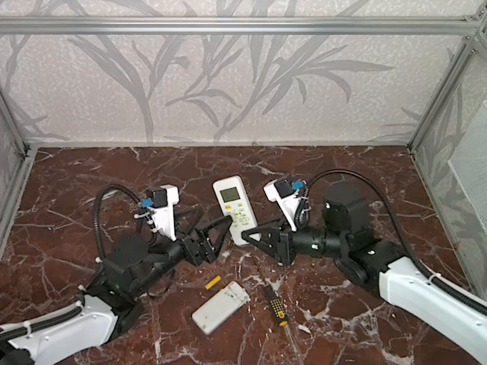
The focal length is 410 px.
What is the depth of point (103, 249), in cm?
61.8
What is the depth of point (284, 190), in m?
0.715
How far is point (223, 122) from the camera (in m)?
1.238
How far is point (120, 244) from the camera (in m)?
0.634
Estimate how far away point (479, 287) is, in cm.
100.7
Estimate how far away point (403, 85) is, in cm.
113.7
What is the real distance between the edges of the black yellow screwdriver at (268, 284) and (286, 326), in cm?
9.9
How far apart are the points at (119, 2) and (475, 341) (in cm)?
91.5
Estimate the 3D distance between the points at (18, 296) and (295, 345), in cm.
62.7
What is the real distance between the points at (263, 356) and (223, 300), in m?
0.143
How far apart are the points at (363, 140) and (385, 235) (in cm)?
36.7
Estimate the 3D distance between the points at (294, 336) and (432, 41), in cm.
79.5
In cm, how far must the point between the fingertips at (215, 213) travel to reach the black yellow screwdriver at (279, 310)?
28.8
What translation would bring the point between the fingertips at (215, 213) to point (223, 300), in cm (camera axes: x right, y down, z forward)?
2.4, 20.5, 14.9
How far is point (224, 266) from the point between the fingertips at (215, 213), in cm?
26.3
